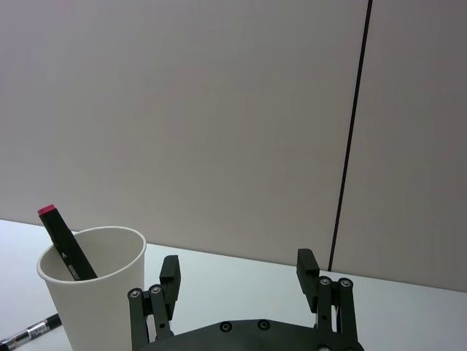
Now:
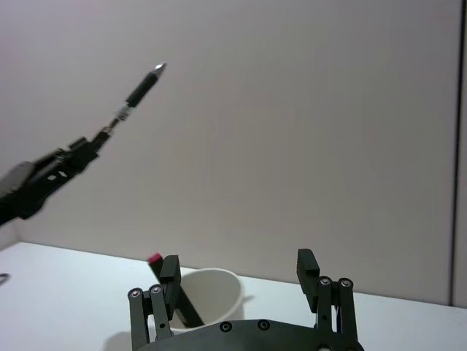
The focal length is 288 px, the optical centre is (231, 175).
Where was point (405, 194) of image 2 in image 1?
[306, 169]
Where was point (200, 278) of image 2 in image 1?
[99, 234]
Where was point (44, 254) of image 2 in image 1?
out of view
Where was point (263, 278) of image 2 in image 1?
[170, 244]
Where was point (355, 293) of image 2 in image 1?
[255, 259]
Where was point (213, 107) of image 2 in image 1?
[134, 60]
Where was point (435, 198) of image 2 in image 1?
[329, 175]
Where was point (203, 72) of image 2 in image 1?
[127, 19]
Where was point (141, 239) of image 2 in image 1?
[38, 200]
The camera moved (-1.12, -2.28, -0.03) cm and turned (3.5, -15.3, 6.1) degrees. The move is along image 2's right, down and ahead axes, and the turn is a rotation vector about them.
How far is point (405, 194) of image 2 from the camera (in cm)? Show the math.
Match in image 1: (306, 169)
Lens distortion: small
With the camera's turn undone = (306, 169) rotated by (-3.5, 15.3, -6.1) degrees = (396, 174)
Parallax in y = 174 - 194 = -20 px
Pixels from centre = 174 - 175 = -1 px
Depth = (focal length · move down - pixels from centre · move ahead) / parallax = (288 · (-2.28) - (-1) · (-0.03)) / (-20) = (-656.64 - 0.03) / (-20) = -656.67 / (-20) = 32.8 cm
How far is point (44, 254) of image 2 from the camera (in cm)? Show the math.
Match in image 1: out of view, so can't triangulate
Estimated depth ≈ 69.4 cm
